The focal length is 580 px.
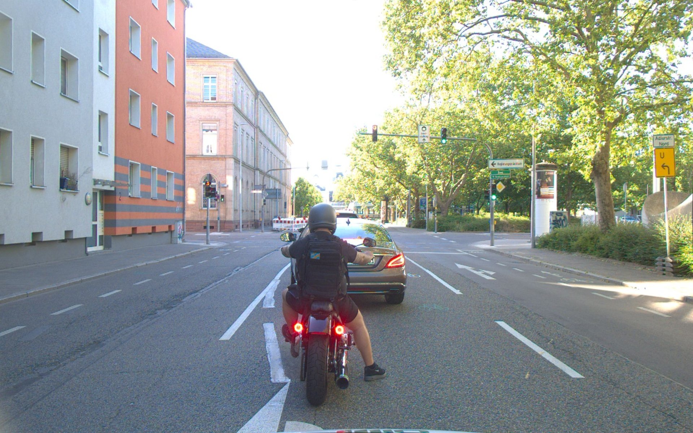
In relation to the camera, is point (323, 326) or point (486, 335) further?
point (486, 335)

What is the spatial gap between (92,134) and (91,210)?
2465 mm

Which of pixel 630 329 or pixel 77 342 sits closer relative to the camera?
pixel 77 342

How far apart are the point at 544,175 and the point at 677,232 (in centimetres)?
1666

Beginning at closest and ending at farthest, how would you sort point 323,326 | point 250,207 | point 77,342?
point 323,326, point 77,342, point 250,207

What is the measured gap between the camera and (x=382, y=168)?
2923 inches

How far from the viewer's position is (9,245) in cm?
1506

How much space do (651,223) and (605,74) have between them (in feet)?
14.8

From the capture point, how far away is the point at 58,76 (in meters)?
17.3

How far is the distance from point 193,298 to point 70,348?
4164 mm

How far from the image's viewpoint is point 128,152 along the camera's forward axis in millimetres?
23125

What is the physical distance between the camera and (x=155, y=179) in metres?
26.7

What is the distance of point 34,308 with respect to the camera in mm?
9909

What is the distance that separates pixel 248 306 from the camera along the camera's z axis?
9.95 m

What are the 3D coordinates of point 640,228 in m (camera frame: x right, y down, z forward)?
(8.74, 0.45, 17.69)

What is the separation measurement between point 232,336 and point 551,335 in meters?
4.15

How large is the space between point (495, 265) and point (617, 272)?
3766mm

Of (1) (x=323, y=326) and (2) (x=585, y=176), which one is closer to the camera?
(1) (x=323, y=326)

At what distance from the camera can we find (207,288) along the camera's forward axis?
1250 cm

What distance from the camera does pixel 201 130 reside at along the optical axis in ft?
158

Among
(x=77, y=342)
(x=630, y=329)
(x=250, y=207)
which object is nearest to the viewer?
(x=77, y=342)

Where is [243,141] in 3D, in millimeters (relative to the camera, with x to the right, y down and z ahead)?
(-10046, -6274, 53720)

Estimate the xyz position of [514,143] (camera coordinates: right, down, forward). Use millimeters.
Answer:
(14008, -5762, 50443)
